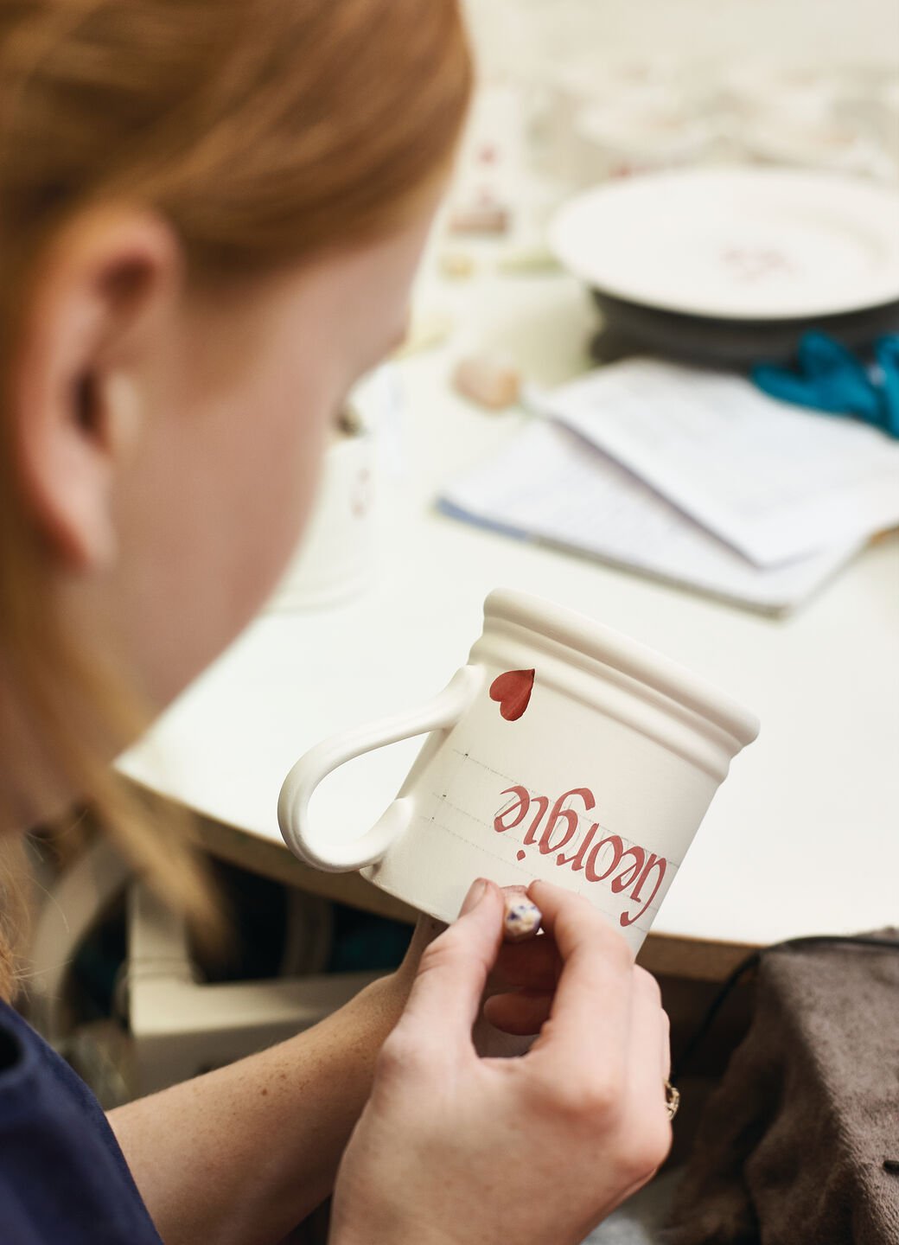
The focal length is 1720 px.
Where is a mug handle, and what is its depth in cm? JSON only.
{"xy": [355, 749], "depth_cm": 45.7}
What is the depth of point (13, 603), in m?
0.363
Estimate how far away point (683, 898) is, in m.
0.549
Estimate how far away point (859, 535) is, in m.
0.712
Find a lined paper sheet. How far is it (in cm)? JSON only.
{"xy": [618, 520], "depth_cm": 73.4}
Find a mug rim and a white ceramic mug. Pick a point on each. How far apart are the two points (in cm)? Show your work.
Mug rim: at (624, 658), depth ≈ 44.6 cm
White ceramic mug: at (539, 771), depth ≈ 45.3 cm
Offset across the image ≈ 3.7 cm
Depth offset = 45.3 − 44.6 = 0.7 cm
Distance = √(offset across the image² + depth offset²) = √(3.7² + 0.7²) = 3.8 cm
